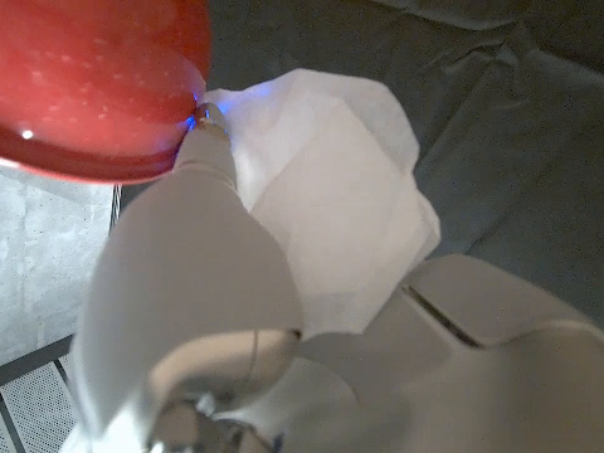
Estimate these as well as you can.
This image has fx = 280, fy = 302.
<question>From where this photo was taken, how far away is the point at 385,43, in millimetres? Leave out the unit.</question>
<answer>400</answer>
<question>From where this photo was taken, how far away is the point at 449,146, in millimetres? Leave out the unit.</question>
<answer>380</answer>
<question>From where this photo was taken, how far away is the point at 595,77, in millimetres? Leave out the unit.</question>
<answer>322</answer>
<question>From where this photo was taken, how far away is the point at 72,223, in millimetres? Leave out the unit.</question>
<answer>910</answer>
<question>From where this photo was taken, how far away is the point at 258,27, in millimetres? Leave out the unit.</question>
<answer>493</answer>
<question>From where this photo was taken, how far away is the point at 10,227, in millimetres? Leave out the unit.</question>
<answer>751</answer>
